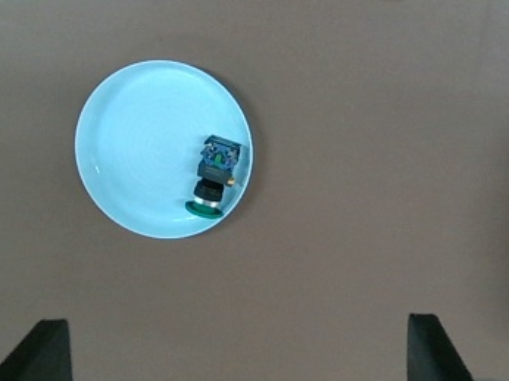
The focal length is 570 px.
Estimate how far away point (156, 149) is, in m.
0.595
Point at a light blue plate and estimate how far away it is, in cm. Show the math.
Pixel: (133, 147)
Edge pixels: (75, 150), (253, 150)
Size in the image = 253 - 75 = 178 px
True size ~ 18.6 cm
Depth = focal length * true size / size in the image = 570 * 18.6 / 178 = 59.6 cm
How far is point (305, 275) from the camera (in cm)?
60.1
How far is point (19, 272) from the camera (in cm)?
63.1
